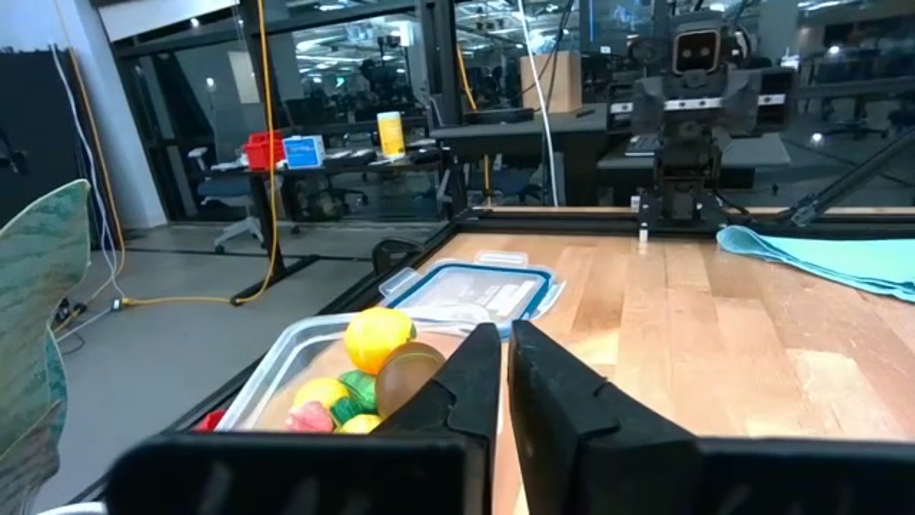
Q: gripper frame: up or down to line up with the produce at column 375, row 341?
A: Move down.
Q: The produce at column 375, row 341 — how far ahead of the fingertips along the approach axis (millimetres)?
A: 212 mm along the approach axis.
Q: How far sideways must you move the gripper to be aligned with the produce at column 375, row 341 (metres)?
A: I'd say 0.076 m left.
